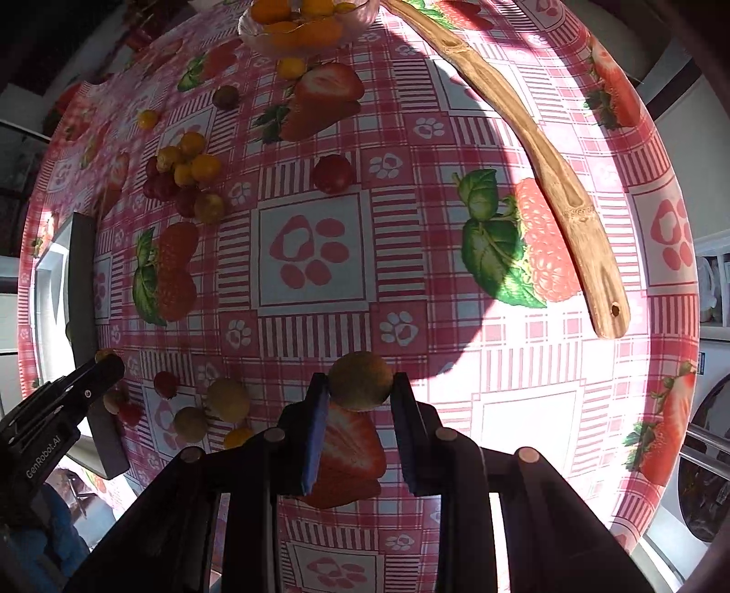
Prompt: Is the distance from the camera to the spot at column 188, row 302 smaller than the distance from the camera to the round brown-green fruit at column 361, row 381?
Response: No.

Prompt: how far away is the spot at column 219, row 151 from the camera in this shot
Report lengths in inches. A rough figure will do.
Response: 7

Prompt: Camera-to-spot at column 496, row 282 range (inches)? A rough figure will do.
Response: 5

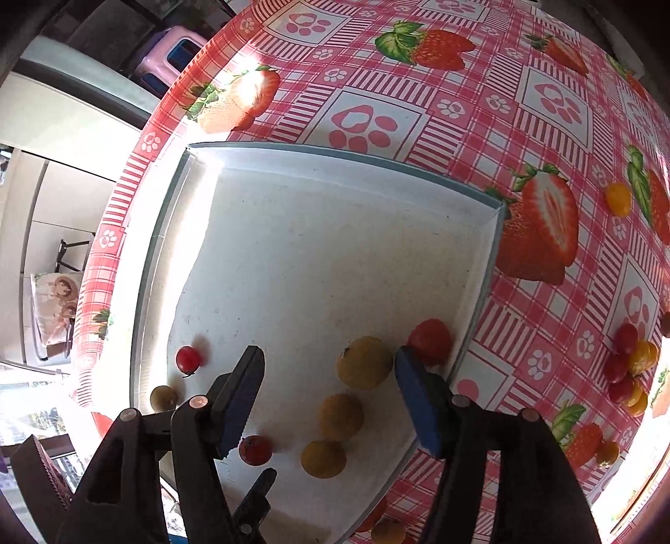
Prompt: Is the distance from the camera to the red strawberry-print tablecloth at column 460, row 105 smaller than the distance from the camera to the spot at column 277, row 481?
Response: Yes.

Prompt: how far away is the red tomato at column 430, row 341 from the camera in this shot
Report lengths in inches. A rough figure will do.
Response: 5

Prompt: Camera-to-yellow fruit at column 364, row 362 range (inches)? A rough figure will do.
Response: 5

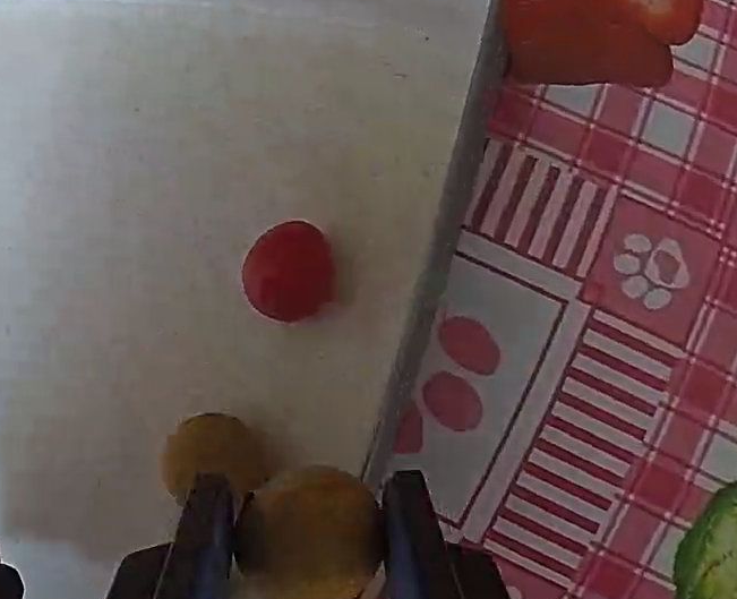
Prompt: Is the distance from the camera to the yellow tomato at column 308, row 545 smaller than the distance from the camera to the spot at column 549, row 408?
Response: Yes.

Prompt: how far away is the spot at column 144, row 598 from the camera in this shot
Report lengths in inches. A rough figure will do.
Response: 3

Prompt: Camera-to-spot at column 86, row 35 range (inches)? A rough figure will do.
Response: 8

